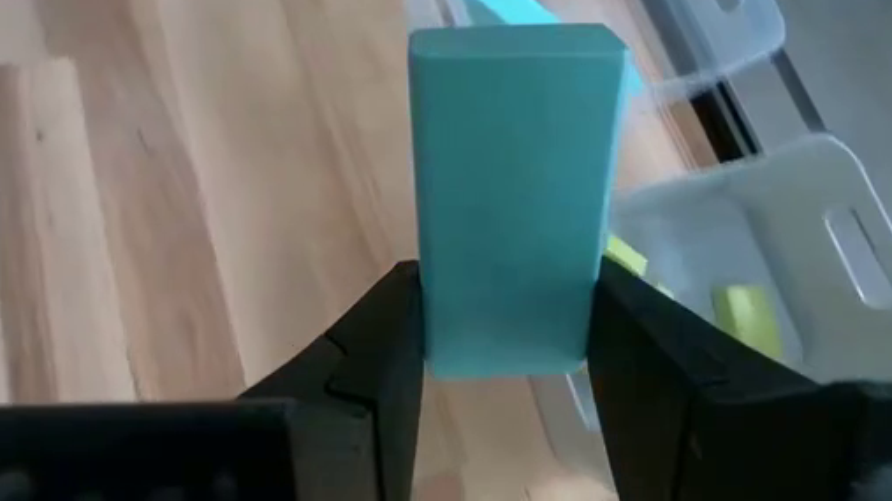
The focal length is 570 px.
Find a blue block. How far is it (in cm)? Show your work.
Position in the image: (514, 194)
Edges: (418, 204), (608, 197)
Size in pixels = √((608 − 418)² + (204 − 197)²) = 190 px
True size ≈ 2.9 cm
Depth = focal length × true size / size in pixels = 570 × 2.9 / 190 = 8.7 cm
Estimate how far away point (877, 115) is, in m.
1.81
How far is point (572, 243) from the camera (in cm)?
9.0
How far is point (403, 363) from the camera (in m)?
0.08
